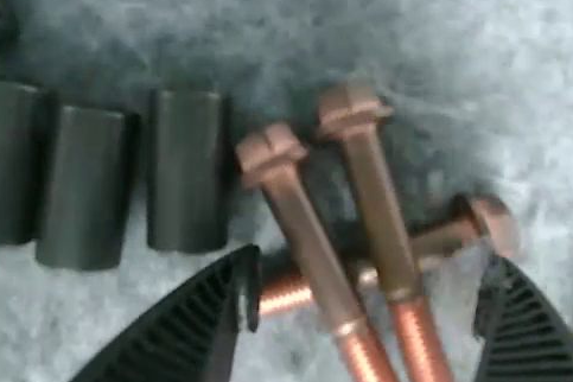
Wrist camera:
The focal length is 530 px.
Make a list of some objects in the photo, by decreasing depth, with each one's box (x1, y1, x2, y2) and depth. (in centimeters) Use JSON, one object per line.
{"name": "copper bolt", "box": [260, 195, 518, 317], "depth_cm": 12.4}
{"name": "black metal cylinder", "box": [147, 90, 228, 253], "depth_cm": 11.2}
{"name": "black metal cylinder", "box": [36, 104, 138, 270], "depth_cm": 11.0}

